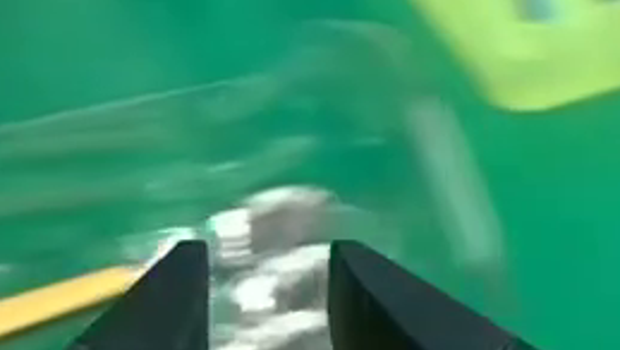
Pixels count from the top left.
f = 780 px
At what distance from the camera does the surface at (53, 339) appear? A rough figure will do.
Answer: 14 inches.
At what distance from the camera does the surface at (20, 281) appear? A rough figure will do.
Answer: 15 inches.
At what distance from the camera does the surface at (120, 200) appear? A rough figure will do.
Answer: 16 inches.
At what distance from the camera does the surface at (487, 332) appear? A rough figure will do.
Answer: 3 inches.
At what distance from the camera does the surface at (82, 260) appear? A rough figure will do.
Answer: 15 inches.
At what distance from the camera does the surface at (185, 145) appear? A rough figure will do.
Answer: 17 inches.
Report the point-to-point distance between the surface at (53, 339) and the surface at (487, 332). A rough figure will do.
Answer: 12 inches.
